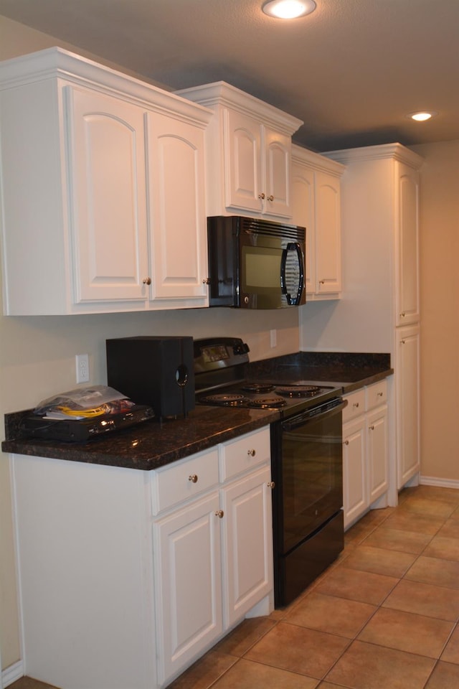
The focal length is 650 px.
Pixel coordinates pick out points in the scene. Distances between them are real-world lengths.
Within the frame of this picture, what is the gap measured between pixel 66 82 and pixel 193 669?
2.14 metres

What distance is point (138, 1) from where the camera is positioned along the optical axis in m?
2.29

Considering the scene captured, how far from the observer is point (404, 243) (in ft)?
14.2

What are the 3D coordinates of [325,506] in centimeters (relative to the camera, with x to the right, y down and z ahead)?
(48, 80, 325)

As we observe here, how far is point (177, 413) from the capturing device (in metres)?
2.61

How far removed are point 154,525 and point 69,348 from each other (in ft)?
2.76

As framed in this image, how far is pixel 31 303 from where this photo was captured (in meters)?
2.28

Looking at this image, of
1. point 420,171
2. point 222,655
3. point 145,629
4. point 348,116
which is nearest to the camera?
point 145,629

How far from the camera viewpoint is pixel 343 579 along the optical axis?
321 cm

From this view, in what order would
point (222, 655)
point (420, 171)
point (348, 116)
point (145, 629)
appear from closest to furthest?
point (145, 629) < point (222, 655) < point (348, 116) < point (420, 171)

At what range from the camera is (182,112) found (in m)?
2.69

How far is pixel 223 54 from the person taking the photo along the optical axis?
280 cm

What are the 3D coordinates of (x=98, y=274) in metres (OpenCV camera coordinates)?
(-0.46, -0.24, 2.28)

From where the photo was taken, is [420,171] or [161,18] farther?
[420,171]

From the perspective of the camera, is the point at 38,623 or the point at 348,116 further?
the point at 348,116

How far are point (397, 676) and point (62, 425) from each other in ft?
5.02

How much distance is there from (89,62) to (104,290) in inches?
30.2

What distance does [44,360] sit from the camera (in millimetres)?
2486

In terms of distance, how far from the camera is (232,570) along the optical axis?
2537 mm

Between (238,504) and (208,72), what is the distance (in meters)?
1.95

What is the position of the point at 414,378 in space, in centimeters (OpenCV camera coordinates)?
(128, 24, 454)

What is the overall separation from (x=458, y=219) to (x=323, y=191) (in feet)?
3.58

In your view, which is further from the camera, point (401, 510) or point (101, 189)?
point (401, 510)
